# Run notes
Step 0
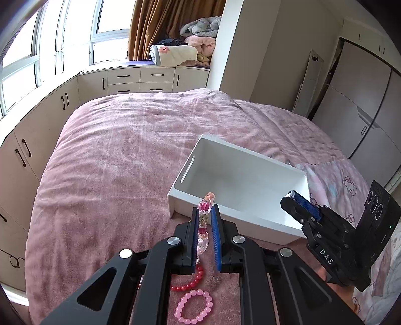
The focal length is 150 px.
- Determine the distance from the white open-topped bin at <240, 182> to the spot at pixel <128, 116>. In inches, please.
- approx. 18.2 inches
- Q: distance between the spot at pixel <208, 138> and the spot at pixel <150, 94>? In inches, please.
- approx. 19.6 inches
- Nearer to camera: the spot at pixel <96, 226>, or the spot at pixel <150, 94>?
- the spot at pixel <96, 226>
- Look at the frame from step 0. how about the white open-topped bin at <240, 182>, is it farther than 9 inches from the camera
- yes
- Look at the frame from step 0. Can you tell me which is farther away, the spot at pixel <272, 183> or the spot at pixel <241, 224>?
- the spot at pixel <272, 183>
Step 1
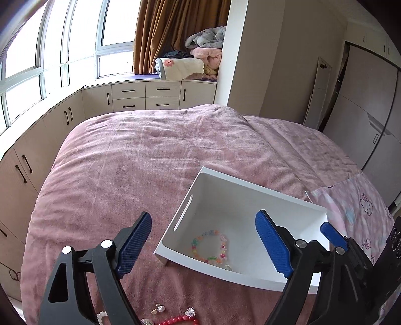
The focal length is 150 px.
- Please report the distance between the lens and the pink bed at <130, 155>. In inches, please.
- approx. 16.6 inches
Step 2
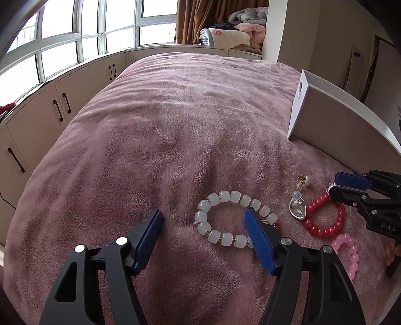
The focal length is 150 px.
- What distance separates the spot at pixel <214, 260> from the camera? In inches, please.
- approx. 3.8 inches
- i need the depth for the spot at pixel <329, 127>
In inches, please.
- approx. 6.6 inches
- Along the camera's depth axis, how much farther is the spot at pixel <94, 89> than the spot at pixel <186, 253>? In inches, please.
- approx. 26.3 inches
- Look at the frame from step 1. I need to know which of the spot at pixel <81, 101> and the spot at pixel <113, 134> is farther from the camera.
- the spot at pixel <81, 101>
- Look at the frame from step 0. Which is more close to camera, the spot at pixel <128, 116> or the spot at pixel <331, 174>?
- the spot at pixel <128, 116>
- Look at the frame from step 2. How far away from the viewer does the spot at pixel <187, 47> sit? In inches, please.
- approx. 44.9 inches
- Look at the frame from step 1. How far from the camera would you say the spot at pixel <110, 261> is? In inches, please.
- approx. 2.4 inches
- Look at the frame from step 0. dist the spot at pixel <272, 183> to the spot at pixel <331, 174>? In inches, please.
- approx. 20.6 inches
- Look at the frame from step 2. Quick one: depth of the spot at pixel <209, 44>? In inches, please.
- approx. 43.7 inches
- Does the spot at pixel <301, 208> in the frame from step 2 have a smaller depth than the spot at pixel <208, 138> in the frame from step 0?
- yes
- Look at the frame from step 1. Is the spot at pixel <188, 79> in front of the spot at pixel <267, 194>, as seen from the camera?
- no
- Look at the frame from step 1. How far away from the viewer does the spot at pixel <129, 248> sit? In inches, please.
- approx. 3.0 inches
